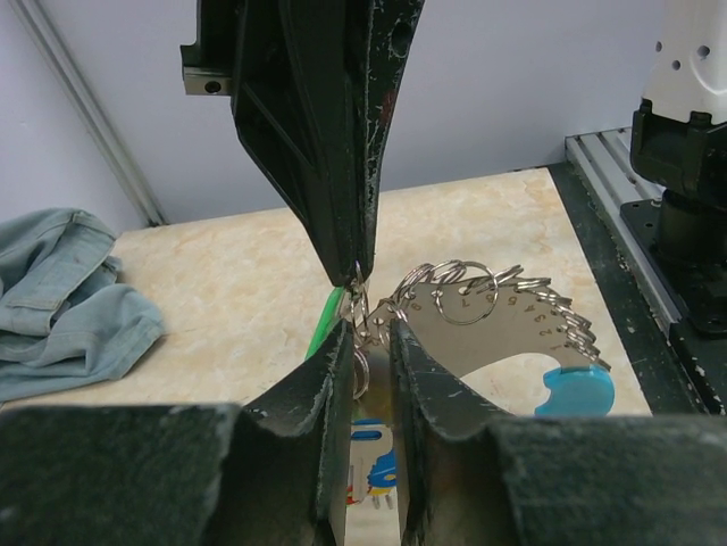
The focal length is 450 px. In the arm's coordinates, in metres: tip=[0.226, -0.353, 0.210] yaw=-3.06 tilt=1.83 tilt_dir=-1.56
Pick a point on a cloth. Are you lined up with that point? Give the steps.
Cloth: pixel (76, 329)
Spot straight below the gripper: (382, 358)
Error right in the picture ≈ -0.356 m
Error up in the picture ≈ 0.229 m
Picture right, in the arm's axes = (cos(yaw), sin(yaw)) = (cos(-3.06), sin(-3.06)) = (-0.997, -0.082)
Picture up, in the arm's axes = (-sin(yaw), cos(yaw)) = (0.082, -0.997)
Move = error right * picture right + error up * picture up = -0.356 * (-0.997, -0.082) + 0.229 * (0.082, -0.997) = (0.374, -0.199) m
Target = tip + move = (0.226, -0.353) + (0.374, -0.199) = (0.600, -0.552) m
Distance to move = sqrt(0.374^2 + (-0.199)^2) = 0.424 m
Lined up (within 0.02 m)? 0.424 >= 0.02, so no
